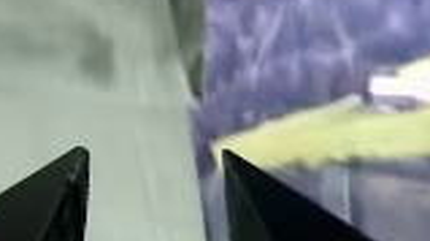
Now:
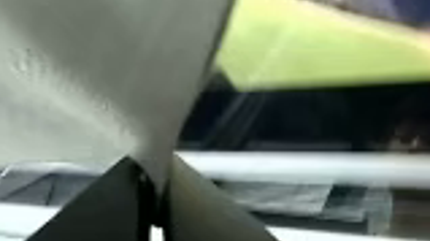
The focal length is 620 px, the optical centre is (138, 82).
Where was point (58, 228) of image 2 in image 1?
on the gripper
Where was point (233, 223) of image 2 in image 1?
on the gripper
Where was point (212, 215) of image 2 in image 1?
on the gripper
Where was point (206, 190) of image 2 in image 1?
on the gripper
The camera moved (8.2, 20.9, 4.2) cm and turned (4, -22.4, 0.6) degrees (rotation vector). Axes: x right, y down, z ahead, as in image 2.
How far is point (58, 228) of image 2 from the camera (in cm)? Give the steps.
Same point in image 1: it moves with the camera, so can't triangulate
Depth ≈ 13.5 cm
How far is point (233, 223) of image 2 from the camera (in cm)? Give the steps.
Same point in image 1: it moves with the camera, so can't triangulate
Depth ≈ 14.6 cm
